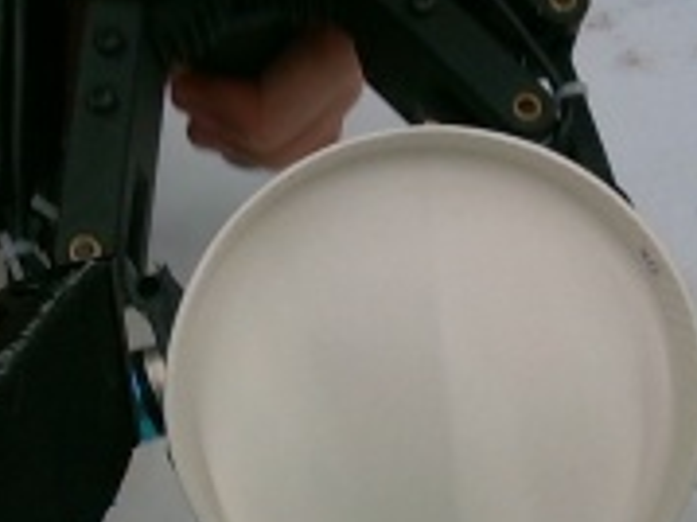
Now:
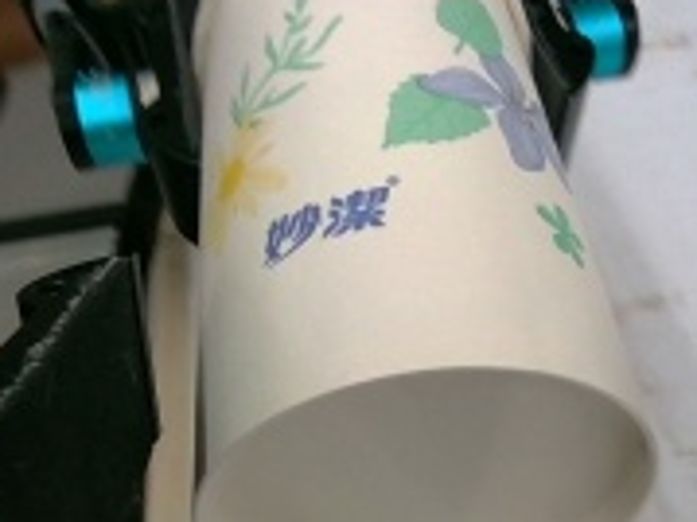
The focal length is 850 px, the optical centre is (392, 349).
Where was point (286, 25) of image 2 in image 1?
moved
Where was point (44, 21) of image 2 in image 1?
moved
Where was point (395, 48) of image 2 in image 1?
moved
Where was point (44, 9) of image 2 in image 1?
moved
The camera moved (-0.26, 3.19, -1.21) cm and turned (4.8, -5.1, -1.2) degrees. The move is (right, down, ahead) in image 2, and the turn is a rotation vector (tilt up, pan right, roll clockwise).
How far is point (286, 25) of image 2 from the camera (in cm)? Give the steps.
Match in image 1: it moved, so can't triangulate
Depth by eye ≈ 12.8 cm
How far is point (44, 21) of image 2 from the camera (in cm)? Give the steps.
Match in image 1: it moved, so can't triangulate
Depth by eye ≈ 15.7 cm
